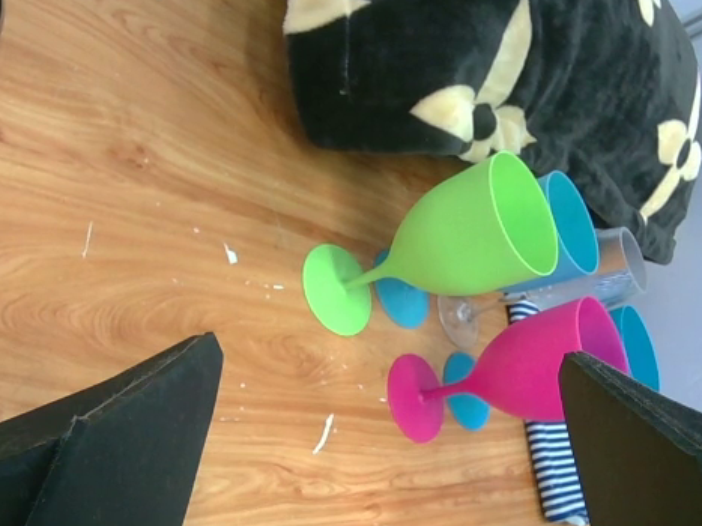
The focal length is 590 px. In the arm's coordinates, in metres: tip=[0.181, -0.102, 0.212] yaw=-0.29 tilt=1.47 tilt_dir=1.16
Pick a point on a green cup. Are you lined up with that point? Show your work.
Green cup: pixel (480, 235)
Spot straight below the gripper: (46, 471)
Error right in the picture ~ 0.139 m
Error up in the picture ~ 0.141 m
Picture right, in the arm's axes = (cos(yaw), sin(yaw)) = (cos(-0.29), sin(-0.29)) = (0.958, -0.286)
Picture up, in the arm's axes = (-sin(yaw), cos(yaw)) = (0.286, 0.958)
Move = error right * picture right + error up * picture up = 0.139 * (0.958, -0.286) + 0.141 * (0.286, 0.958) = (0.173, 0.095) m
New position = tip + move = (0.181, -0.102) + (0.173, 0.095) = (0.354, -0.007) m
Distance to move = sqrt(0.173**2 + 0.095**2) = 0.197 m
Lined up (within 0.02 m)? 0.197 >= 0.02, so no
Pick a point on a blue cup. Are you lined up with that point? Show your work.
Blue cup: pixel (573, 221)
Spot straight below the gripper: (46, 471)
Error right in the picture ~ 0.270 m
Error up in the picture ~ 0.225 m
Picture right, in the arm's axes = (cos(yaw), sin(yaw)) = (cos(-0.29), sin(-0.29)) = (0.958, -0.286)
Picture up, in the arm's axes = (-sin(yaw), cos(yaw)) = (0.286, 0.958)
Move = error right * picture right + error up * picture up = 0.270 * (0.958, -0.286) + 0.225 * (0.286, 0.958) = (0.323, 0.138) m
New position = tip + move = (0.181, -0.102) + (0.323, 0.138) = (0.504, 0.036) m
Distance to move = sqrt(0.323**2 + 0.138**2) = 0.351 m
Lined up (within 0.02 m)? 0.351 >= 0.02, so no
